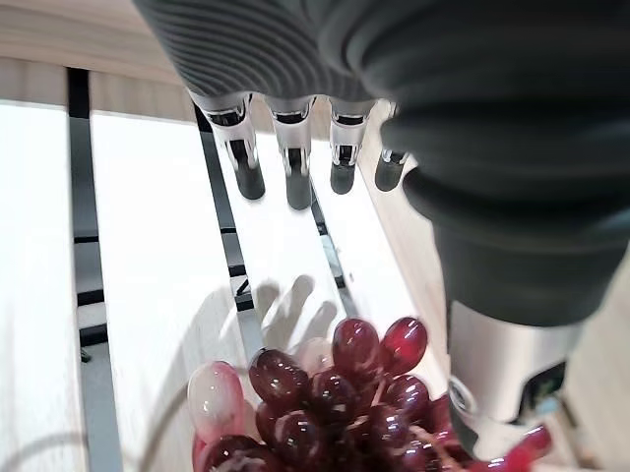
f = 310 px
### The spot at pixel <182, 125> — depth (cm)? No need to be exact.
21cm

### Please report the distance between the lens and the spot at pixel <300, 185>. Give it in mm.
168mm

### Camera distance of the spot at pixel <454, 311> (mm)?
65mm

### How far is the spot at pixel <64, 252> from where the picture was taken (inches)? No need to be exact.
6in

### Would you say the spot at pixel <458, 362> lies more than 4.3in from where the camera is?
no

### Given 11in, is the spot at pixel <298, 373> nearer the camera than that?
yes

